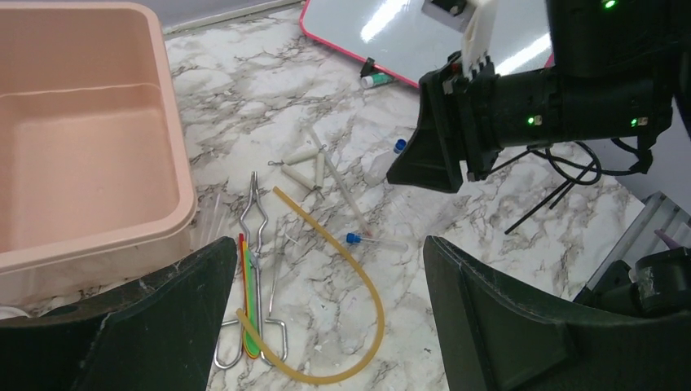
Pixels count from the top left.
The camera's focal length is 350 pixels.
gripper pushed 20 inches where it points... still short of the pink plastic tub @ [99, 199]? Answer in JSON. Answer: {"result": false}
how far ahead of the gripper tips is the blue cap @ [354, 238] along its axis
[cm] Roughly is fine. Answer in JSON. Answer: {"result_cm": 18}
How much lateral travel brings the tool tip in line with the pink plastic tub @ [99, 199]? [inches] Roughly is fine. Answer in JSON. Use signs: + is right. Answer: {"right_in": -11}
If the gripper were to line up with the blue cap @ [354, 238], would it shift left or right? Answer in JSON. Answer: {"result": "right"}
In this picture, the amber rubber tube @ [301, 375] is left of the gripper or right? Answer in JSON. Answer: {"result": "left"}
